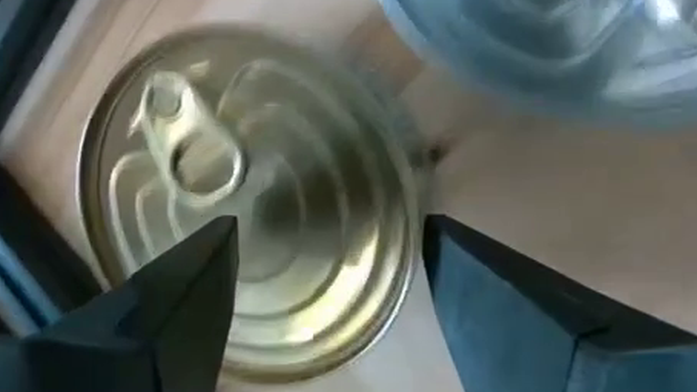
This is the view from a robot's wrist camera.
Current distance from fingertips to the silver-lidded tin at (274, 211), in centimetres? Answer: Around 1.6 centimetres, I'd say.
